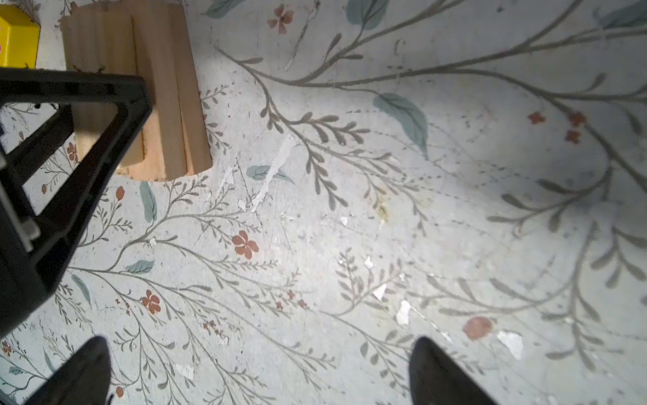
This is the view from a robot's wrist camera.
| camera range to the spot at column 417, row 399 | 4.1 inches |
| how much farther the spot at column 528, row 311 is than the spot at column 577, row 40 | 1.2 inches |
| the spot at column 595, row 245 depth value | 5.3 inches |
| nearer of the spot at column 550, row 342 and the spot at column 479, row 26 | the spot at column 479, row 26 |
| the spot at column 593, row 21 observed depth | 4.5 inches |
